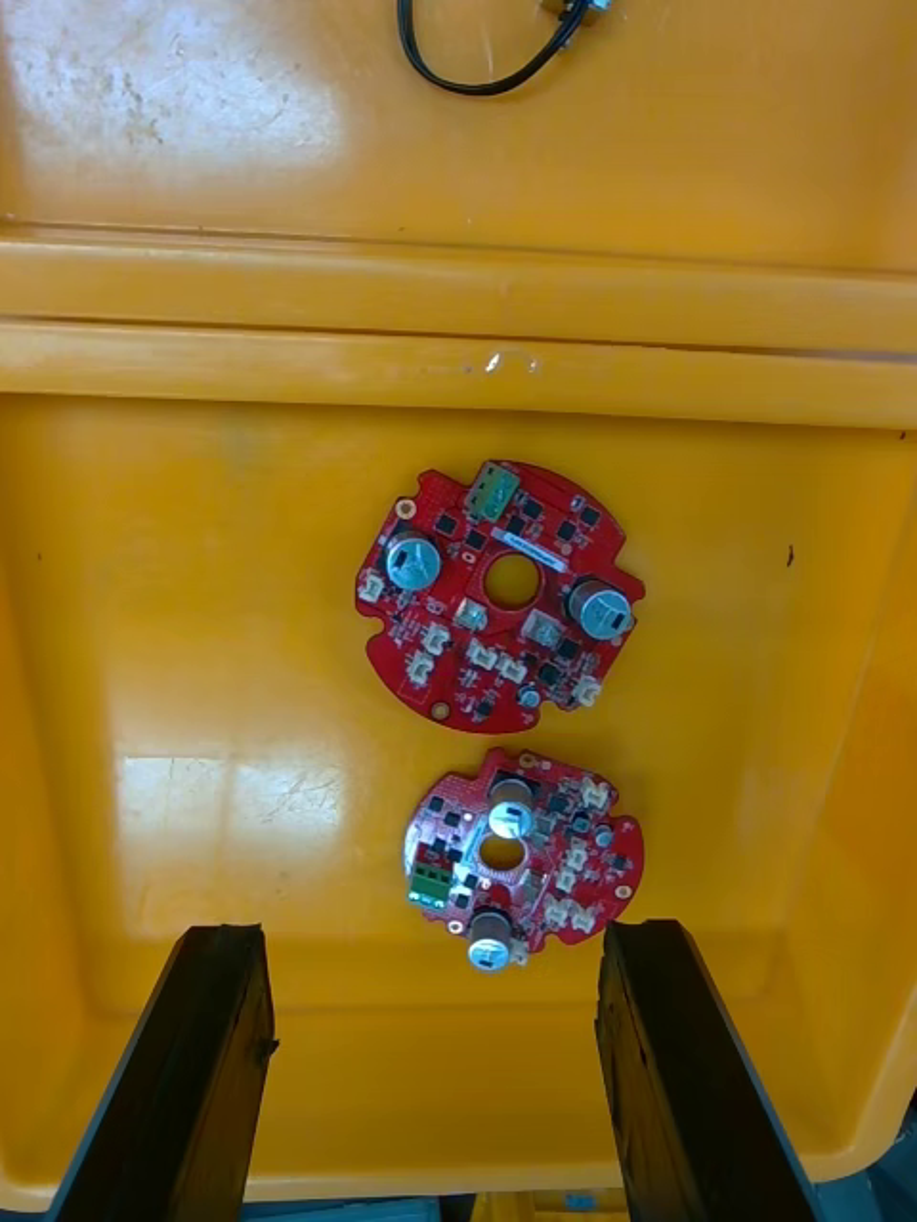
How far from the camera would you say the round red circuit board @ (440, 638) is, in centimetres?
About 24.5 cm.
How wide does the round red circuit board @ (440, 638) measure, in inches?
About 3.5 in.
